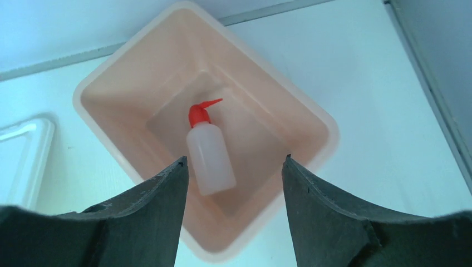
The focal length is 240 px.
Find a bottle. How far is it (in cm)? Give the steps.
Pixel: (205, 141)
Endpoints: (201, 102), (216, 192)
Span in the image = √((216 − 201)² + (192 − 102)²) = 91 px
Real span ≈ 14.9 cm
Depth = focal length × real span / span in the image = 240 × 14.9 / 91 = 39.3 cm
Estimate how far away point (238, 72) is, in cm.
36.7
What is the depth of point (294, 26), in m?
0.473
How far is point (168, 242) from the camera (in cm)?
10.4
